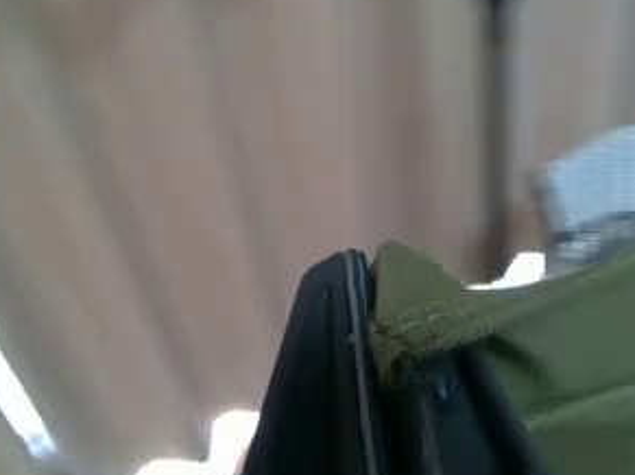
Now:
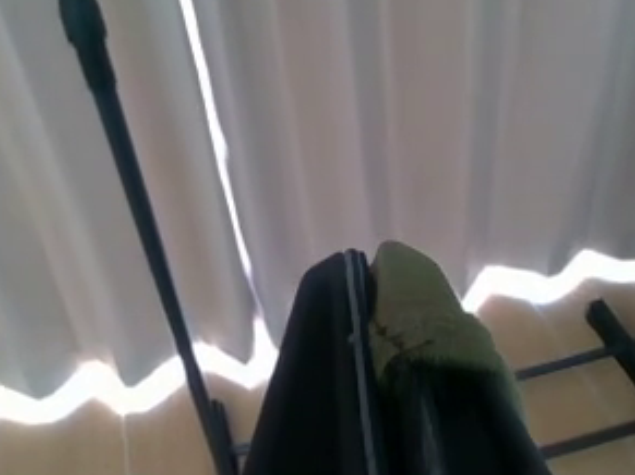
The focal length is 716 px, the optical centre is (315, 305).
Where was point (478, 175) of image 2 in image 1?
[271, 293]
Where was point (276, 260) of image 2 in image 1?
[73, 434]
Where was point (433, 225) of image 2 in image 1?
[239, 353]
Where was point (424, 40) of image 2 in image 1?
[172, 179]
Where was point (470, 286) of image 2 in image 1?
hidden
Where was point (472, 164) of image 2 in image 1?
[260, 285]
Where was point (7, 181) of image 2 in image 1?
out of view
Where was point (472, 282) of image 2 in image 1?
hidden
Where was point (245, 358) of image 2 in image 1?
out of view
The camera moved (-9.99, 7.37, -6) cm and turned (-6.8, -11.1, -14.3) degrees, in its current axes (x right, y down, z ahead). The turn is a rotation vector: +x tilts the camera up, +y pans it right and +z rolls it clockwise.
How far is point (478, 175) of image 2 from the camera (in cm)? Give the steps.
Same point in image 1: (271, 293)
Lens distortion: small
Without the rotation = (271, 293) rotated by (6.8, 11.1, 14.3) degrees = (424, 214)
Shift in x = 424 − 478 = -54 px
Pixels from centre = 424 − 315 = 109 px
Depth = (focal length × move right − pixels from centre × move ahead) / shift = (716 × (-9.99) − 109 × (-6)) / (-54) = (-7152.84 − (-654)) / (-54) = -6498.84 / (-54) = 120.3 cm
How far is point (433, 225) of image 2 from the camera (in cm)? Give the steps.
Same point in image 1: (239, 353)
Lens distortion: small
Without the rotation = (239, 353) rotated by (6.8, 11.1, 14.3) degrees = (378, 266)
Shift in x = 378 − 433 = -55 px
Pixels from centre = 378 − 315 = 63 px
Depth = (focal length × move right − pixels from centre × move ahead) / shift = (716 × (-9.99) − 63 × (-6)) / (-55) = (-7152.84 − (-378)) / (-55) = -6774.84 / (-55) = 123.2 cm
